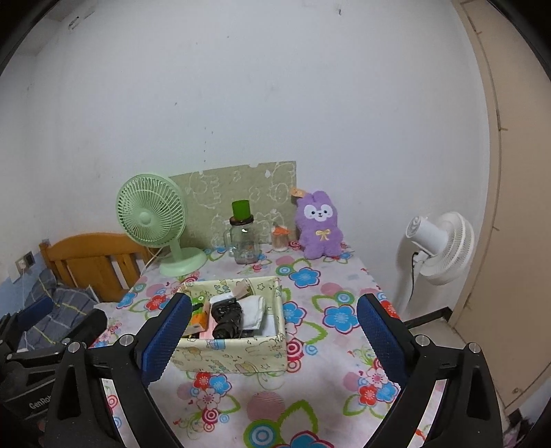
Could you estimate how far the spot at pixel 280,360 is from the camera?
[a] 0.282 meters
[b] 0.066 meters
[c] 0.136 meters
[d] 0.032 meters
a
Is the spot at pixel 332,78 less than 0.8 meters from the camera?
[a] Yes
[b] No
a
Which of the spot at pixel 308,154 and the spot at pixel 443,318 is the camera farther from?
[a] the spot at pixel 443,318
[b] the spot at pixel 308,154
a
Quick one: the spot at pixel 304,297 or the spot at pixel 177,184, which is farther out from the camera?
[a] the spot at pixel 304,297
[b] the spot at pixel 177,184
b
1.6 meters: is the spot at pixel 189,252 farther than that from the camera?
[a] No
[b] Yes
a
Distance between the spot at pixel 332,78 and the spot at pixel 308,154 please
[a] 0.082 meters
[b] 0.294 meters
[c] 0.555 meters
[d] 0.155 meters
b
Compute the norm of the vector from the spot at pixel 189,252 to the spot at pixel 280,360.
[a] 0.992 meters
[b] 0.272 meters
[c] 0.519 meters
c
